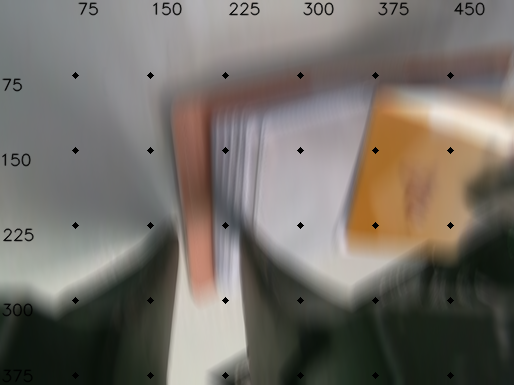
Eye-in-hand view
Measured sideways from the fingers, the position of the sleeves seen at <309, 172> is 4.2 cm right.
